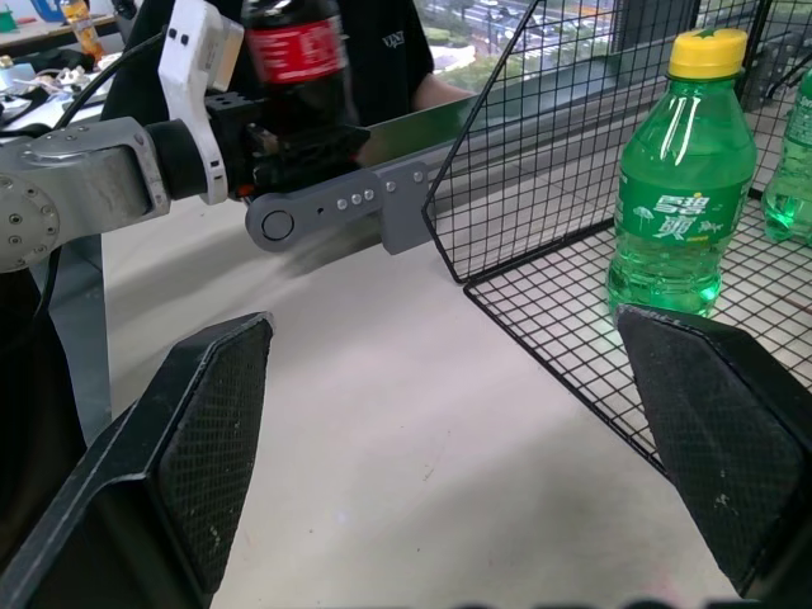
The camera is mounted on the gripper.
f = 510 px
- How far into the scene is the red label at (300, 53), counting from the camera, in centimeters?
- 29.7 cm
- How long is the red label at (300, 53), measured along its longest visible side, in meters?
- 0.054 m
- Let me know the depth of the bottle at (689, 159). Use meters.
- 0.228 m
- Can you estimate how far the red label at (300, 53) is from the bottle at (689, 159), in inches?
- 8.6 in
